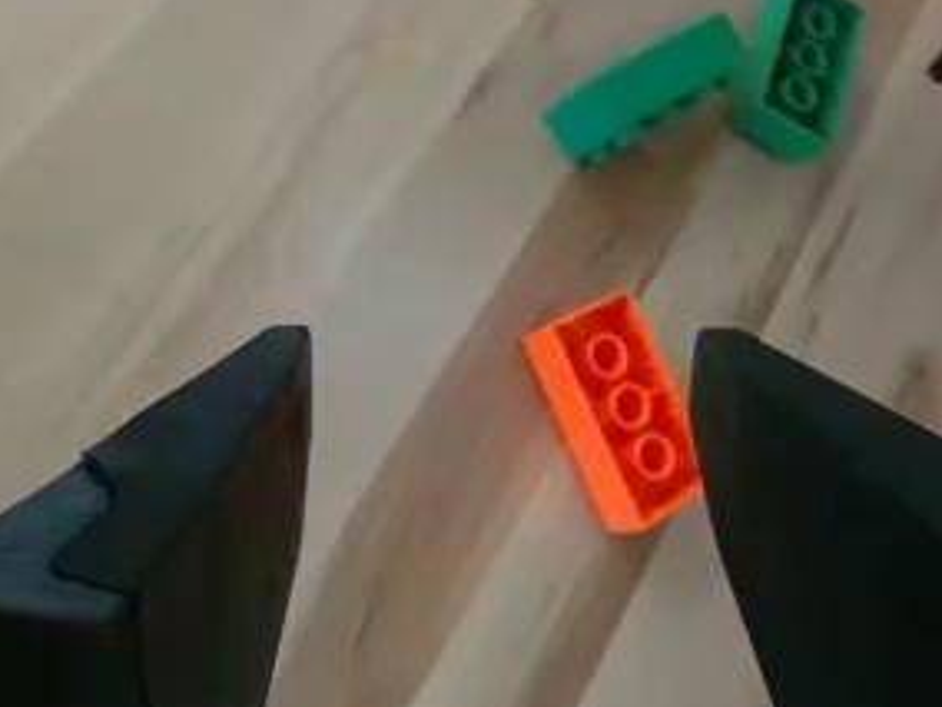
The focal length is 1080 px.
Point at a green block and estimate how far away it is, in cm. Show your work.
Pixel: (648, 87)
Edge pixels: (560, 147), (734, 31)
Apparent size = √((734 - 560)² + (147 - 31)²) = 209 px
True size ≈ 6.9 cm
Distance from the camera = focal length · true size / apparent size = 1080 · 6.9 / 209 = 35.7 cm
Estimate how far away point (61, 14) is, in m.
0.318
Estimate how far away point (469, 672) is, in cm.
30.8
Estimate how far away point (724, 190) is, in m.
0.387
